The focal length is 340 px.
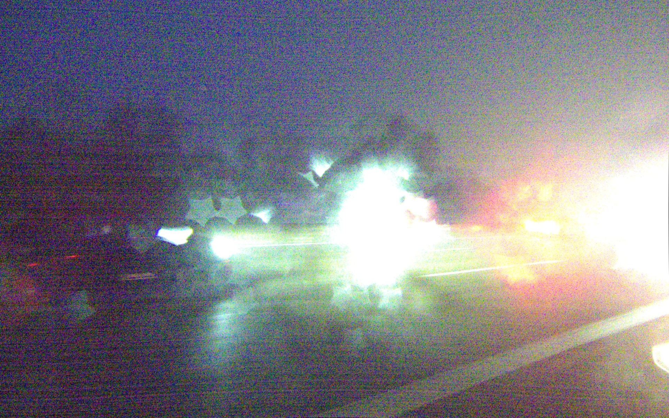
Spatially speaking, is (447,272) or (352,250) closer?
(447,272)

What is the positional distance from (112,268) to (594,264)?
1218cm

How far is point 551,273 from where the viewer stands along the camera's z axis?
343 inches

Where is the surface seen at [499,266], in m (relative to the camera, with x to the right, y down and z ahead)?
(4.47, 1.45, 9.41)

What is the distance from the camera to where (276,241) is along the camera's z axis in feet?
49.3

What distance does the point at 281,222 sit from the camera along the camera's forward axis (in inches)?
731

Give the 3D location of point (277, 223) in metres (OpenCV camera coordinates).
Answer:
(-2.70, 0.50, 15.54)

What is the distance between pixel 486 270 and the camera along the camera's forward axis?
8745 mm

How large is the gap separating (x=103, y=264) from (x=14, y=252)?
1.07 metres

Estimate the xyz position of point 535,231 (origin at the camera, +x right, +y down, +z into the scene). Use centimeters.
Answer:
(1190, 118, 2061)

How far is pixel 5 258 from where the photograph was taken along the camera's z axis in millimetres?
4775

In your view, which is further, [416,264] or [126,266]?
[416,264]

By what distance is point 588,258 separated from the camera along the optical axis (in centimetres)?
1133

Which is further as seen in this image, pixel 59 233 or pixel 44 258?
pixel 59 233

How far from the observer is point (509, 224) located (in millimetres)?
21556

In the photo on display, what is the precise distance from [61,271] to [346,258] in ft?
22.5

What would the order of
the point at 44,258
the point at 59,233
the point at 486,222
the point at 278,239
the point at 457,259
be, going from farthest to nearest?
the point at 486,222 → the point at 278,239 → the point at 457,259 → the point at 59,233 → the point at 44,258

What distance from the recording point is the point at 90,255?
5.32 meters

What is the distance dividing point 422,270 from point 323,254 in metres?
3.63

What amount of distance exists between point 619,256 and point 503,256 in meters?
4.44

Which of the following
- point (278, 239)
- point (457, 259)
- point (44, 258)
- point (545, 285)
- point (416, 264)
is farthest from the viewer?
point (278, 239)

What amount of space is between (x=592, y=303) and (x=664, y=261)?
27.0 feet

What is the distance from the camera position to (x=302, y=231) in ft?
52.6
